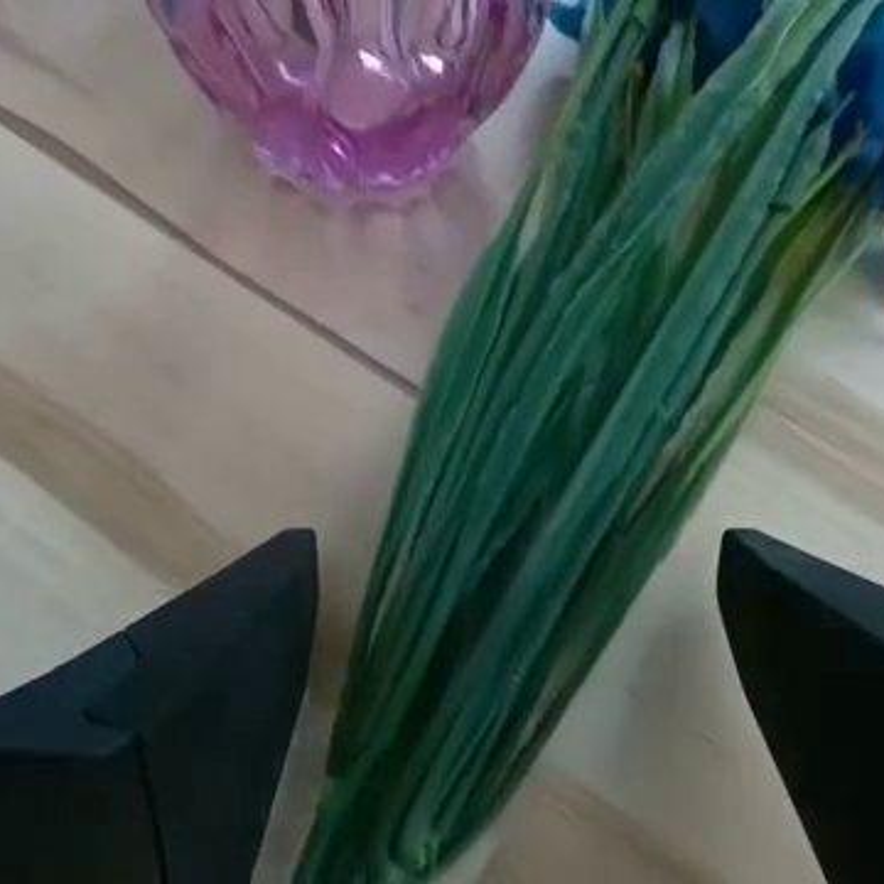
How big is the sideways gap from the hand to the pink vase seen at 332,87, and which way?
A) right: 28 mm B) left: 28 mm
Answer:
B
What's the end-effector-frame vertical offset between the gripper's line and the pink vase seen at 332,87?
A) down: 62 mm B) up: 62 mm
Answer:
B
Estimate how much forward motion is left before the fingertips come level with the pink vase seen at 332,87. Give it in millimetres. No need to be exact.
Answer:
23 mm.
